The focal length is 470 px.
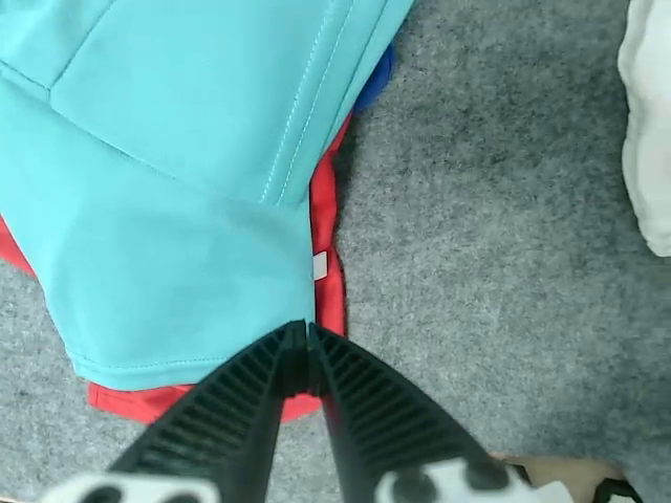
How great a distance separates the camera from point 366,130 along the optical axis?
0.764 feet

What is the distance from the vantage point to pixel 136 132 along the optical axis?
0.173 meters

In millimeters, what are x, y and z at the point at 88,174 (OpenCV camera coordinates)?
(-95, -30, 184)

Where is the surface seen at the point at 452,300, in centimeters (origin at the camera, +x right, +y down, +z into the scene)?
(6.1, 2.5, 24.1)

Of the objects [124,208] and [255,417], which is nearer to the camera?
[255,417]

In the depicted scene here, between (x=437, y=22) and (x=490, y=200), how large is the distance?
3.40 inches

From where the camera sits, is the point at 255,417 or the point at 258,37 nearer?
the point at 255,417

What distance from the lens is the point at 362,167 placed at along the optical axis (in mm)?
236

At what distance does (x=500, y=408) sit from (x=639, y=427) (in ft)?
0.227

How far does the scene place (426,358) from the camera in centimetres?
24.9

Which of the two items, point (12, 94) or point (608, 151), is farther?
point (608, 151)

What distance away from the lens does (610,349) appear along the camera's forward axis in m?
0.236

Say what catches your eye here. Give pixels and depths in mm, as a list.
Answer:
- red shirt [327,225]: 223 mm
- teal shirt [178,178]: 178 mm

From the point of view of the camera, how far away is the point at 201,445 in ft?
0.278

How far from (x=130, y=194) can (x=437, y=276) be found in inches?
5.80

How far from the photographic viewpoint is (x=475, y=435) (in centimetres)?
25.1

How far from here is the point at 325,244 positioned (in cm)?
22.9

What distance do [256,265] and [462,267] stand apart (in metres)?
0.103
